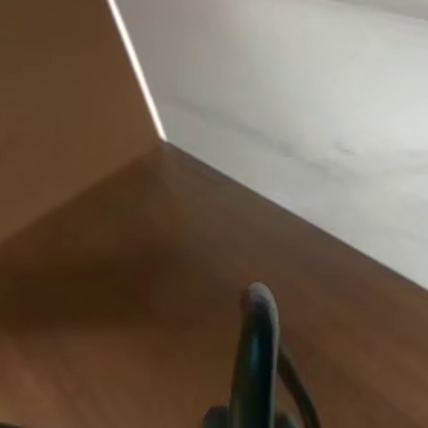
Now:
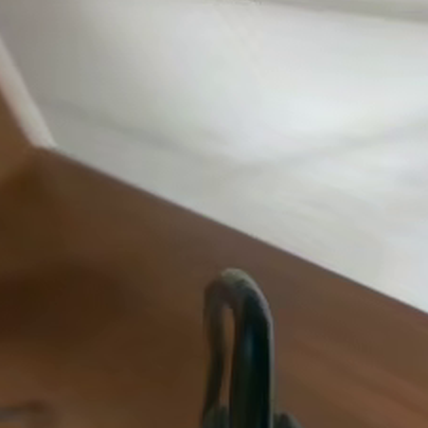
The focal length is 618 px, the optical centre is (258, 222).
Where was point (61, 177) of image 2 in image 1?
[178, 172]
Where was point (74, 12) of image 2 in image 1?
[217, 13]
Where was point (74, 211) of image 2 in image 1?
[188, 207]
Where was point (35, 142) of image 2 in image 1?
[156, 135]
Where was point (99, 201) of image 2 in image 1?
[213, 201]
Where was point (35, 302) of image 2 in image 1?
[143, 293]
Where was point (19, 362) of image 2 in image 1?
[124, 352]
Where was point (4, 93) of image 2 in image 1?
[134, 85]
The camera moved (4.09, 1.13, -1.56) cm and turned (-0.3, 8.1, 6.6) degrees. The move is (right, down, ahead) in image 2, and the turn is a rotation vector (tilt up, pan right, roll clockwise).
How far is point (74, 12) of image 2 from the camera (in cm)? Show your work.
Same point in image 1: (217, 13)
Lens distortion: small
With the camera's turn undone = (217, 13) rotated by (0.3, -8.1, -6.6) degrees = (103, 16)
Shift in x = 103 - 74 = 29 px
Pixels from centre = 103 - 258 = -155 px
Depth = (focal length × move right - pixels from centre × move ahead) / shift = (618 × 4.09 - (-155) × (-1.56)) / 29 = (2527.62 - 241.8) / 29 = 2285.82 / 29 = 78.8 cm
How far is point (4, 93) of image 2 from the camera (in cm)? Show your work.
Same point in image 1: (134, 85)
Lens distortion: small
With the camera's turn undone = (134, 85) rotated by (0.3, -8.1, -6.6) degrees = (24, 97)
Shift in x = 24 - 4 = 20 px
Pixels from centre = 24 - 258 = -234 px
Depth = (focal length × move right - pixels from centre × move ahead) / shift = (618 × 4.09 - (-234) × (-1.56)) / 20 = (2527.62 - 365.04) / 20 = 2162.58 / 20 = 108.1 cm
